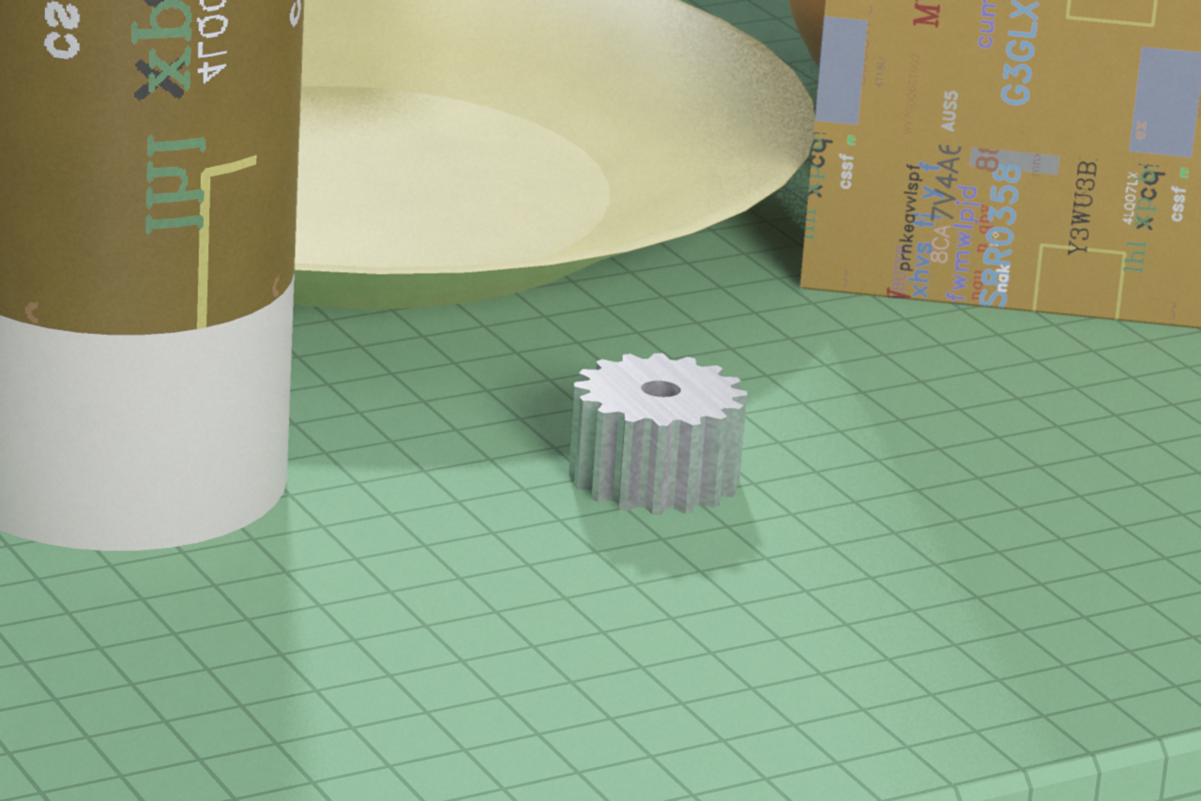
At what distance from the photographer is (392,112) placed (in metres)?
0.92

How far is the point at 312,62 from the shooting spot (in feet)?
3.06

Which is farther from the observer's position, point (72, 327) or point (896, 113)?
point (896, 113)

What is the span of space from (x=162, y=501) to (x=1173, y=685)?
17.2 centimetres

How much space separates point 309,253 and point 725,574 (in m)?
0.14

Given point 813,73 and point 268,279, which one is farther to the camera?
point 813,73

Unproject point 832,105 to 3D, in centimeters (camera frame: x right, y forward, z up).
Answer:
(4.5, 83.7, 5.7)

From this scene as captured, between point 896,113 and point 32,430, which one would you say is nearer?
point 32,430

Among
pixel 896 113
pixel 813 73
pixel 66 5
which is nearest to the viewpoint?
pixel 66 5

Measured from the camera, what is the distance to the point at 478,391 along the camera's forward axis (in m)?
0.80

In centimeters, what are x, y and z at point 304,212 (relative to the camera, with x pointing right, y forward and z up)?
(-5.9, 86.4, 3.8)

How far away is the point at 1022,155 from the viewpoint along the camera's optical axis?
837mm

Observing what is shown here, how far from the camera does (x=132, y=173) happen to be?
70.5cm

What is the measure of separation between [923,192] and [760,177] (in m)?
0.03

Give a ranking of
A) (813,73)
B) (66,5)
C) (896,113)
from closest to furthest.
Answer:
(66,5)
(896,113)
(813,73)

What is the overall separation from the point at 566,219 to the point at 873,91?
0.237ft

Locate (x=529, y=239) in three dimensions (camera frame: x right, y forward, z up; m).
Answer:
(-0.014, 0.858, 0.032)

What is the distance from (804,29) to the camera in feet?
3.05

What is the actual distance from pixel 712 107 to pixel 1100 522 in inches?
6.63

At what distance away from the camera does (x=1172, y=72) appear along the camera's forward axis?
82.7 centimetres

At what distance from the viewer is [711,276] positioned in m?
0.86

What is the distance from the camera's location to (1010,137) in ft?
2.74
